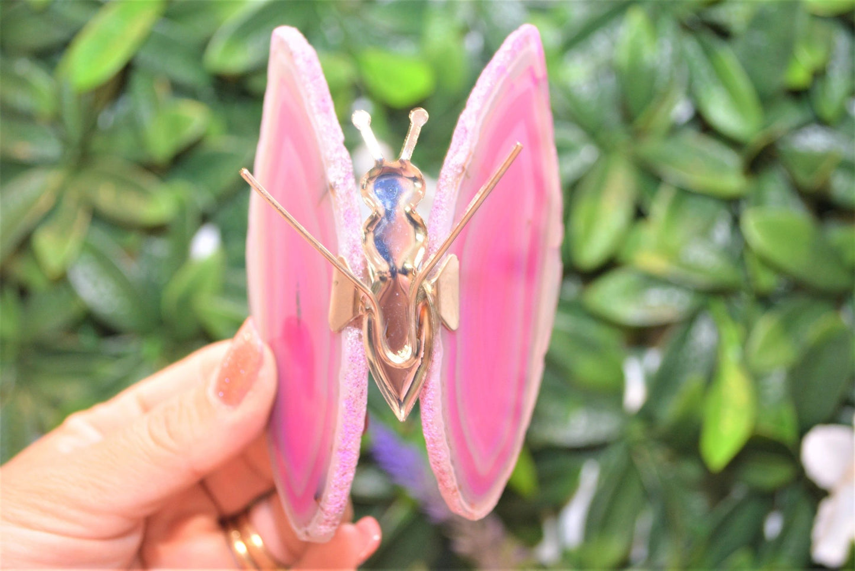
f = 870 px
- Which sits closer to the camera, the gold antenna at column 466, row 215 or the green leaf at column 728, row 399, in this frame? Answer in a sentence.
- The closer one is the gold antenna.
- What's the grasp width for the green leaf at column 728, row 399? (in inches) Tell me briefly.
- Best guess: 0.6 in.
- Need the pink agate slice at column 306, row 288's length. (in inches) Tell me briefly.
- Looks like 3.8 in.
